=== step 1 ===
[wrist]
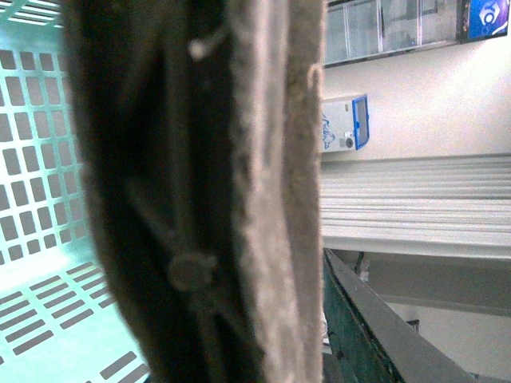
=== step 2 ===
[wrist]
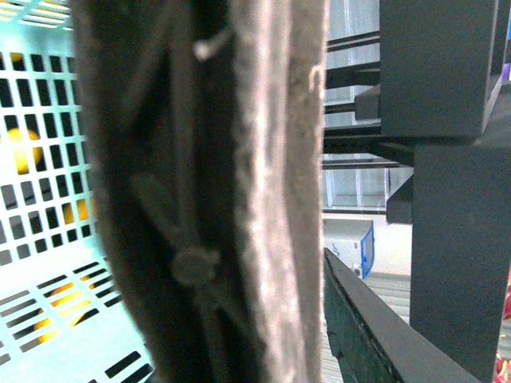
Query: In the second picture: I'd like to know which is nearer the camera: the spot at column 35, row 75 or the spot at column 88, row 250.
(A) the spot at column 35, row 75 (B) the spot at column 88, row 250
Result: A
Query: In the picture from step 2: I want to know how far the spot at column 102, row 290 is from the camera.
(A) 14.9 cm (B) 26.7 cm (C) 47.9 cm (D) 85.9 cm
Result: B
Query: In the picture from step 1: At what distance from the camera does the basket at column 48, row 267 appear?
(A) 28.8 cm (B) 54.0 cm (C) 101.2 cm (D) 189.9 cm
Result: A
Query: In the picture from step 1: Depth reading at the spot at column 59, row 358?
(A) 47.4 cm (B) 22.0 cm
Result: B
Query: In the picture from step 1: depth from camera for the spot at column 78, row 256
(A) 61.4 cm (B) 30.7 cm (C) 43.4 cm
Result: B
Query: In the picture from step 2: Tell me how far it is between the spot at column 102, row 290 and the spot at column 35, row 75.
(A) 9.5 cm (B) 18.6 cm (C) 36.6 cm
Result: B
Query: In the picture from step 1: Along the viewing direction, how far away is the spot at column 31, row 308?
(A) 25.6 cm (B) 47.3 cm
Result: A
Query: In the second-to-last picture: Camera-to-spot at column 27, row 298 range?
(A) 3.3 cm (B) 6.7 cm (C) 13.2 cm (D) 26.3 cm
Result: D
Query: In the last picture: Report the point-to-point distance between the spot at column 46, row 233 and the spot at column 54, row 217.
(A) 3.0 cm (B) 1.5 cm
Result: B
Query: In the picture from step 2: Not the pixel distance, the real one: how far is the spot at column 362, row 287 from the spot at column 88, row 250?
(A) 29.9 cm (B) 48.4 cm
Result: A
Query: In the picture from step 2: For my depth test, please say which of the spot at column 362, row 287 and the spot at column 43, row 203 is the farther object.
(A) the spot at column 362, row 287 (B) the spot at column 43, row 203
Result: B
